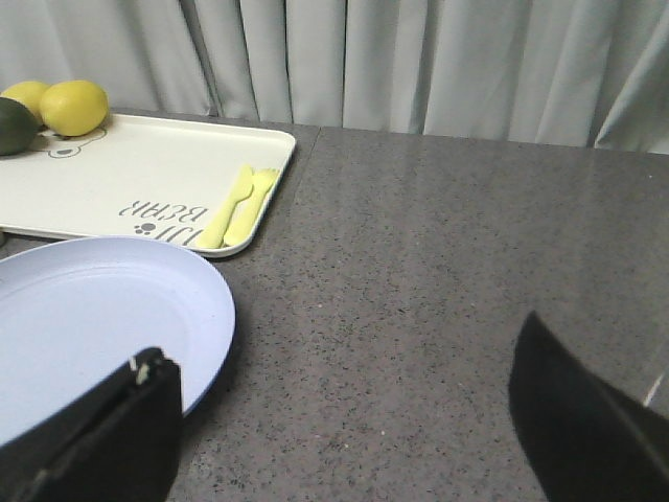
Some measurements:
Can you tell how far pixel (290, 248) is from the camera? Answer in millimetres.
489 millimeters

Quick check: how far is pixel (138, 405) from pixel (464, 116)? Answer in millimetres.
658 millimeters

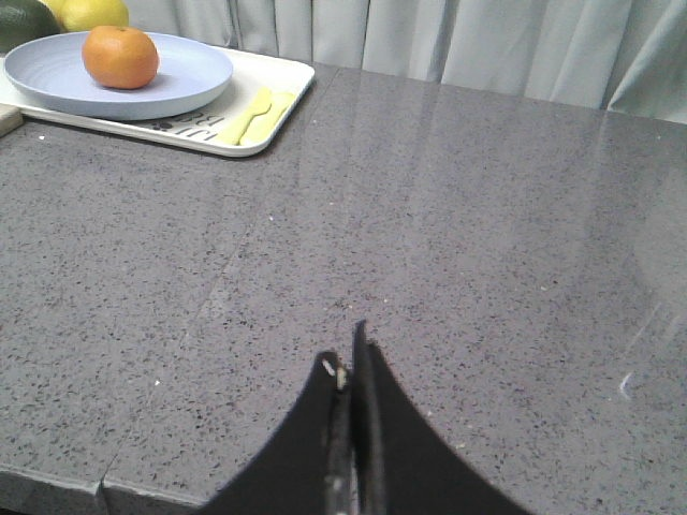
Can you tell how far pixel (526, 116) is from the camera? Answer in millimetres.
665 millimeters

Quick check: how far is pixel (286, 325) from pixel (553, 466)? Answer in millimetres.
165 millimeters

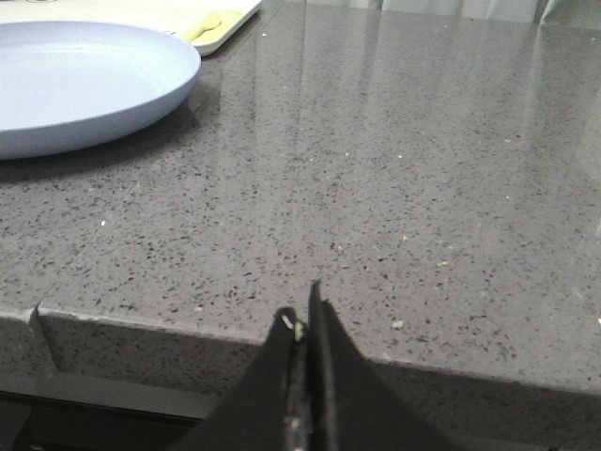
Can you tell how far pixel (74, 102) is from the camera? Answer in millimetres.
337 millimeters

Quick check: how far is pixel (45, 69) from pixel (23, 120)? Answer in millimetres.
92 millimeters

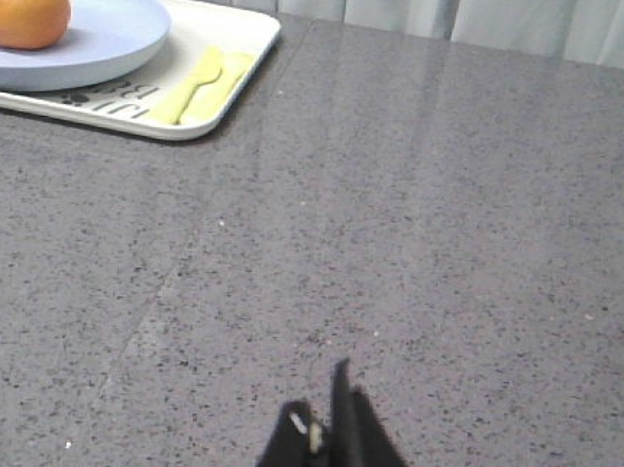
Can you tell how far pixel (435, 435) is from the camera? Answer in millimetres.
305 millimeters

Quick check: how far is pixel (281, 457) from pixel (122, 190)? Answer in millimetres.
367 millimeters

